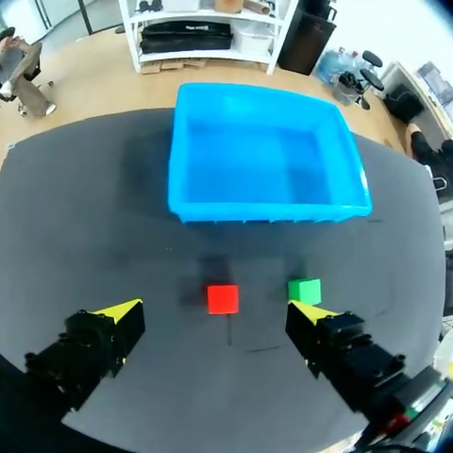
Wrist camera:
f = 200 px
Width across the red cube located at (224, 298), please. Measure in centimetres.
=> roughly 3.3 cm
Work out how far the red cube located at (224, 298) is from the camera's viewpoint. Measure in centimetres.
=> roughly 19.2 cm
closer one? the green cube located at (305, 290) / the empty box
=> the green cube
